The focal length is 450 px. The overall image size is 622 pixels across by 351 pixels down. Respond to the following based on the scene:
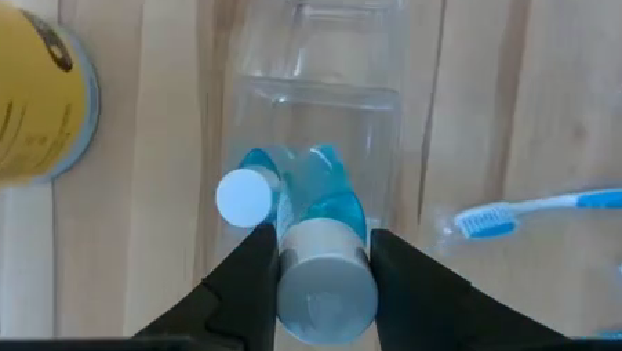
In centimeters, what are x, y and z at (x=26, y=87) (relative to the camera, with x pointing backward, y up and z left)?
(-19.9, 4.1, 13.4)

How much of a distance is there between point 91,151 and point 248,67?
118 millimetres

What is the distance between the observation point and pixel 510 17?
10.17 inches

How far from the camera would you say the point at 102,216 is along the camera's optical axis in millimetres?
287

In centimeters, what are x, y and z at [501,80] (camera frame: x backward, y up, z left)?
(-26.1, 5.4, -10.8)

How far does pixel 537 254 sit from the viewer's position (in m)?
0.268

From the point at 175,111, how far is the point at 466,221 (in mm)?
187

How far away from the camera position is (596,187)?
0.860 ft

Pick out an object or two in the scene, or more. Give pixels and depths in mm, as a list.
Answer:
- holder [317, 54]: 268 mm

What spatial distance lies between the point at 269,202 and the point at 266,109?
10.4 cm

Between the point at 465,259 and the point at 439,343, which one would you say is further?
the point at 465,259

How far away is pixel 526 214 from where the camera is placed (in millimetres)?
266

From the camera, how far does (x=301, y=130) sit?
27.2 centimetres

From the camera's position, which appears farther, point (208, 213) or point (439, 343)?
point (208, 213)

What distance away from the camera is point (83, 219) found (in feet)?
0.945

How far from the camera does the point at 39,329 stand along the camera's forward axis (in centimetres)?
29.6

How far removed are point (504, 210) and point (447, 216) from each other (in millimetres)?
31

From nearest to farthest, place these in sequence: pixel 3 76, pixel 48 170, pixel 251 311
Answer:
pixel 251 311 → pixel 3 76 → pixel 48 170
